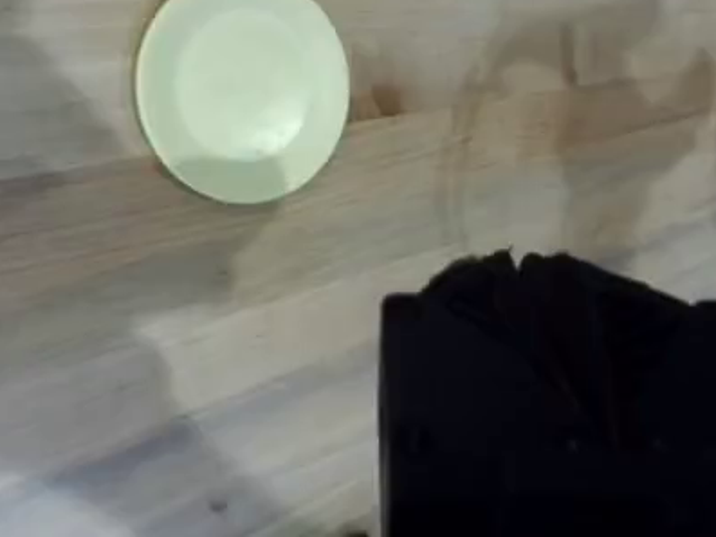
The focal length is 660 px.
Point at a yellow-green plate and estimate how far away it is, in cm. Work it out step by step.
Pixel: (244, 85)
Opposite edges: (134, 87), (348, 87)
Apparent span = 348 - 134 = 214 px
True span ~ 11.3 cm
Depth = focal length * true span / apparent span = 660 * 11.3 / 214 = 34.9 cm
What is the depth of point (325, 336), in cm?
39.1
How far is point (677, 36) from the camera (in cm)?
54.9
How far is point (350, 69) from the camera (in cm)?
36.9
